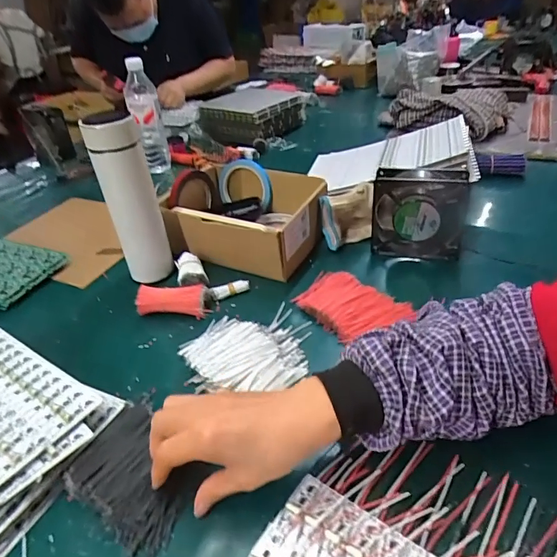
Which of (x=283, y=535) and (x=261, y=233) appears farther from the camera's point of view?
(x=261, y=233)

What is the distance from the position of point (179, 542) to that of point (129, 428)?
0.111 meters

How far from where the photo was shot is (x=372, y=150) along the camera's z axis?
0.888m

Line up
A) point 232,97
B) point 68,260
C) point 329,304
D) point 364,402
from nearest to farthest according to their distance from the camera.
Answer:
point 364,402, point 329,304, point 68,260, point 232,97

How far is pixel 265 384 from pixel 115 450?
0.152 m

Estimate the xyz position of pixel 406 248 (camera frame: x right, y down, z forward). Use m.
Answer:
(0.185, -0.044, 0.608)

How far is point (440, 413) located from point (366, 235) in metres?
0.381

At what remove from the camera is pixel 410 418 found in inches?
12.09

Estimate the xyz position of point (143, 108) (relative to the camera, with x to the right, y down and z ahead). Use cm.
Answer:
(-28.8, -36.4, 90.2)

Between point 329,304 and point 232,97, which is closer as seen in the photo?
point 329,304

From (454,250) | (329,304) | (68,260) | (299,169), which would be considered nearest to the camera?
(329,304)

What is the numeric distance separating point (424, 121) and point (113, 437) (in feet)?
3.052

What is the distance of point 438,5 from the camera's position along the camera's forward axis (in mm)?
2109

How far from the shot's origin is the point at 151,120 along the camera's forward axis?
92.7cm

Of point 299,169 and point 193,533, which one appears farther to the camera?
point 299,169

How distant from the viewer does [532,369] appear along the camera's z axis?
31.7 centimetres

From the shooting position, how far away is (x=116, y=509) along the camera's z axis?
33.4 centimetres

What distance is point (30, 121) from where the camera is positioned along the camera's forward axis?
1.069 meters

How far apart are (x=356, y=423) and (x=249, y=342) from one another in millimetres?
183

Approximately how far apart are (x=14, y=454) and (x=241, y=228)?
1.124ft

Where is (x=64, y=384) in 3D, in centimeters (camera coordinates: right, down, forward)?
(-20.9, 10.3, 41.1)

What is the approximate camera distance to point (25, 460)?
0.343 m

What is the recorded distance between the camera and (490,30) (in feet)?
6.736
